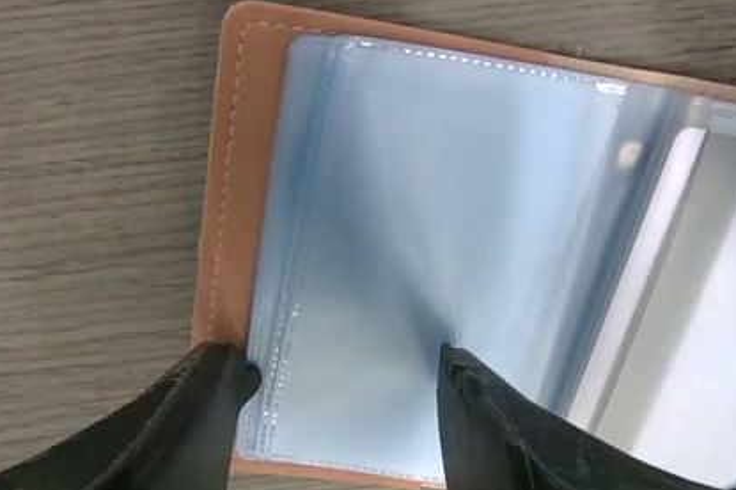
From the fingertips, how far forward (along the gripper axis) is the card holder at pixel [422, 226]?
17 millimeters.
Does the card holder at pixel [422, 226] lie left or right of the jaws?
Right.
